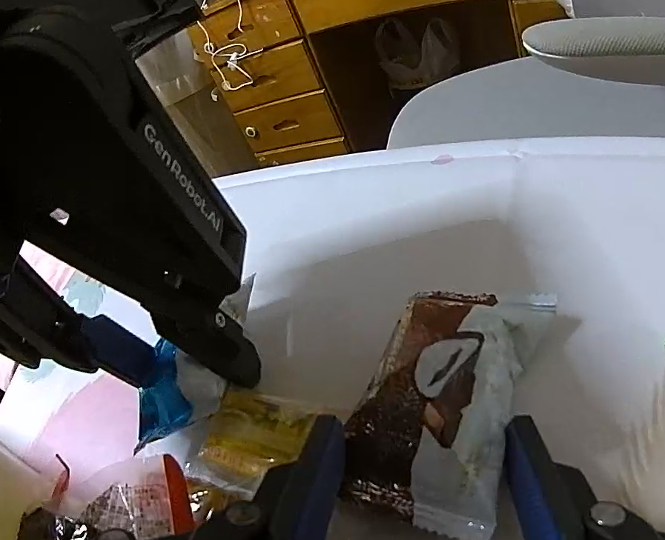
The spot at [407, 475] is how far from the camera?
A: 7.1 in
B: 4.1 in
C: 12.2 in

B

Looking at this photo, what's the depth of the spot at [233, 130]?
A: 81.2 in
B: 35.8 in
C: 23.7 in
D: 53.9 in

D

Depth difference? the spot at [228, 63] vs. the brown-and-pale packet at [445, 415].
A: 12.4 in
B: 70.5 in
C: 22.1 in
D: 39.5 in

D

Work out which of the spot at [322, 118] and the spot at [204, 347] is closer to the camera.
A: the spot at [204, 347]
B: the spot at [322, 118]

A

